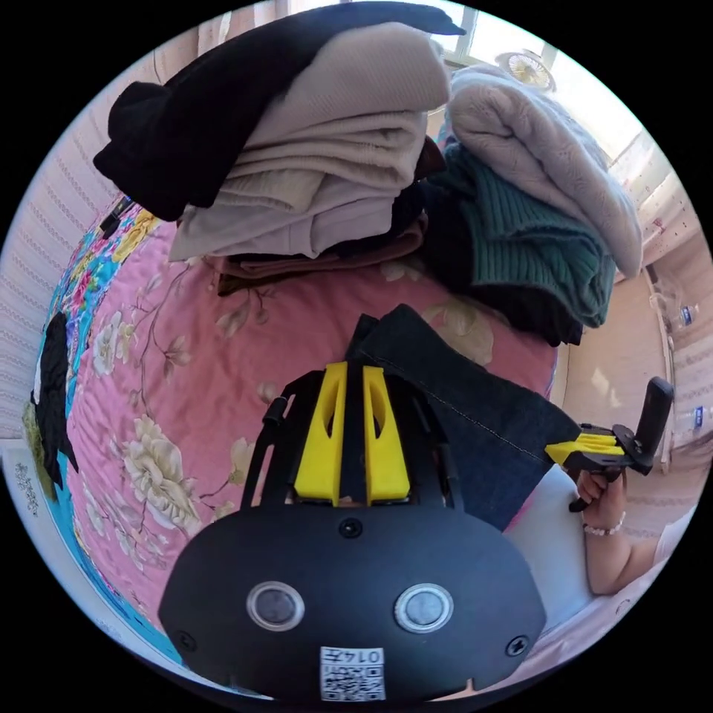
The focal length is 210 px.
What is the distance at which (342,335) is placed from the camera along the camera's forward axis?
26.9 cm

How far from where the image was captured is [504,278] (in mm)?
190

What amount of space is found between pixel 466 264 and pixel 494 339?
0.408 ft

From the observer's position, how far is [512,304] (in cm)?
23.4

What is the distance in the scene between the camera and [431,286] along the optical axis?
28.7 centimetres

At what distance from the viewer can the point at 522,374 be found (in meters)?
0.266

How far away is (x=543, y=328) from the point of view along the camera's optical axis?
23.8 centimetres

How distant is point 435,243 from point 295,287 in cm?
20.3

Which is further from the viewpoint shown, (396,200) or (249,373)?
(249,373)

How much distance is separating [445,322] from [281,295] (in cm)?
23.7

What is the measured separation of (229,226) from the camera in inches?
6.85

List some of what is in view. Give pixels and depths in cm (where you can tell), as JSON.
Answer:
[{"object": "pink flowered quilt", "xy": [186, 371], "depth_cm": 25.4}, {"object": "black garment", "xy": [52, 394]}, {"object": "dark blue jeans", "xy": [460, 401]}]

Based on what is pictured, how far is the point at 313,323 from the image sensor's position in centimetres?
27.2

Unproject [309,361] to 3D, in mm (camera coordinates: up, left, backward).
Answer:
(2, 63, -260)

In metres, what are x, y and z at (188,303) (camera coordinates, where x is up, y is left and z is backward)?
(0.100, 0.286, -0.271)

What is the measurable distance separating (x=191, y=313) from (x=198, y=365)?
92 millimetres

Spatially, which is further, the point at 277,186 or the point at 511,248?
the point at 511,248

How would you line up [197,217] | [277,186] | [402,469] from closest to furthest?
[402,469] → [277,186] → [197,217]
